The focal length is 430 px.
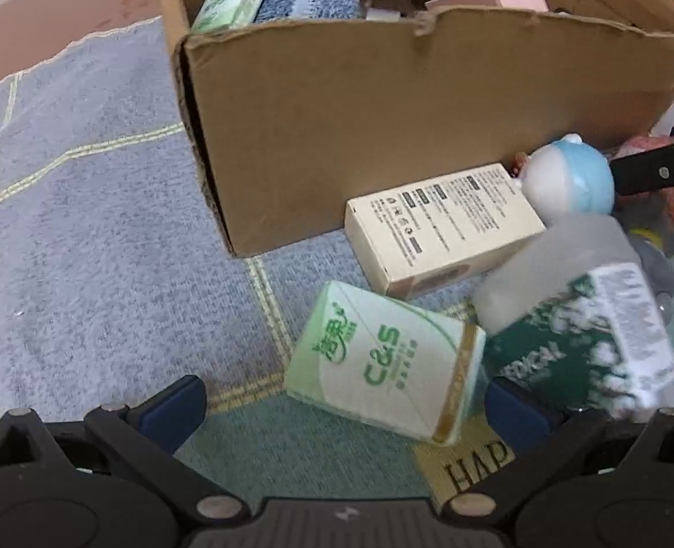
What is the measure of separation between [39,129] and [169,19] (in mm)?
189

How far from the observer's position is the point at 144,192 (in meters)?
0.192

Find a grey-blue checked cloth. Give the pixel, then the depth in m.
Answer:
(61,212), 0.183 m

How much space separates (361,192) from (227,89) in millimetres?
75

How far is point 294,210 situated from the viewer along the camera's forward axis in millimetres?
162

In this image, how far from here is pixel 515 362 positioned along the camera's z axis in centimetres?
13.6

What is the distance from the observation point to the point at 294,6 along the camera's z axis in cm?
22.0

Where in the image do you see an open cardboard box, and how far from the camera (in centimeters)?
[409, 120], 13.7 centimeters

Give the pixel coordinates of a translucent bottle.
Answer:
[582, 317]

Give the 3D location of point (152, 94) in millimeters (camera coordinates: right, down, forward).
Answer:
(-111, -108, 227)

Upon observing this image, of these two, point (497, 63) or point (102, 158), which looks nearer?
point (497, 63)

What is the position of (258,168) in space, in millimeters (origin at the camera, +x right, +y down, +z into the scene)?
(-25, -34, 134)

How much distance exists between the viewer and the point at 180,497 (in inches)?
2.43

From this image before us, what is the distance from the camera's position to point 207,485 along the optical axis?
0.217ft

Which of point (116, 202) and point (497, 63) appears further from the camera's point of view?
point (116, 202)

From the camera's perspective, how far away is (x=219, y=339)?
16.1 centimetres

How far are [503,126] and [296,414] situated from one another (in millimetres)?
137

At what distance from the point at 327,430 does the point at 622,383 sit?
100mm

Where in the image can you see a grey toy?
(651, 265)

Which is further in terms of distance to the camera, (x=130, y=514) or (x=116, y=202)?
(x=116, y=202)

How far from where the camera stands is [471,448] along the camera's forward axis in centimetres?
14.6

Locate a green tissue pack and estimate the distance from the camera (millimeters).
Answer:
[385,358], 141 millimeters

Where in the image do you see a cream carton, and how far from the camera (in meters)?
(443, 231), 0.163 meters
